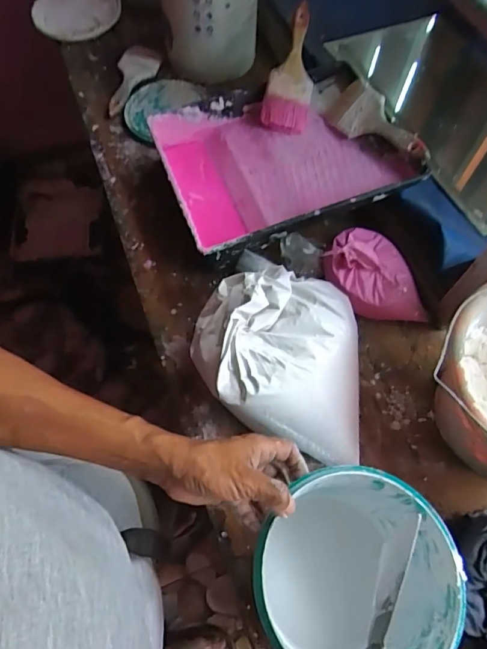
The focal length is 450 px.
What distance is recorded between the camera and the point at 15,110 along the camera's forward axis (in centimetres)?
140.5

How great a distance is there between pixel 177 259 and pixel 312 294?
0.23 metres

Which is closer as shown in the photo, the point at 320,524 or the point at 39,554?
the point at 39,554

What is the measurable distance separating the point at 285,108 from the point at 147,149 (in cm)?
25.3

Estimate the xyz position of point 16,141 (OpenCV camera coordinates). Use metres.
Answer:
(-0.776, -0.626, 1.529)

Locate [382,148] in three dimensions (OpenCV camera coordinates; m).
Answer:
(0.220, -0.280, 0.711)

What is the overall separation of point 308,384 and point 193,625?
0.91m

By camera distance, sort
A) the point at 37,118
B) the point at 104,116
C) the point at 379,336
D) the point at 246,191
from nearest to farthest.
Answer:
the point at 379,336
the point at 246,191
the point at 104,116
the point at 37,118

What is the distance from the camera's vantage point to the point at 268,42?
921 mm

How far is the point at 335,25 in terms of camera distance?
1.03m

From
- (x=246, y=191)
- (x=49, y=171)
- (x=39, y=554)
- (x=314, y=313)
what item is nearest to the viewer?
(x=39, y=554)

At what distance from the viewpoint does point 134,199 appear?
2.459ft

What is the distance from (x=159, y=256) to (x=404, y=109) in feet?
3.19

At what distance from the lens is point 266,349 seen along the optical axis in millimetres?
538

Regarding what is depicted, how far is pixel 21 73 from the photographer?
4.199 feet

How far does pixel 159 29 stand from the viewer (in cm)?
102.7

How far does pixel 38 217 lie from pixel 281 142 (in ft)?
4.09

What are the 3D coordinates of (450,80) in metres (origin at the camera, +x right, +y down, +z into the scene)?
(0.512, -0.606, 1.109)

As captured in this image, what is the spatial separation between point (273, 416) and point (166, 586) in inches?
33.90

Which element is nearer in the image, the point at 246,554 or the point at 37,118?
the point at 246,554

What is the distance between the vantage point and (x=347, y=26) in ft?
3.44

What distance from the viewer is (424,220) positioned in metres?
0.63

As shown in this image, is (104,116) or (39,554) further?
(104,116)
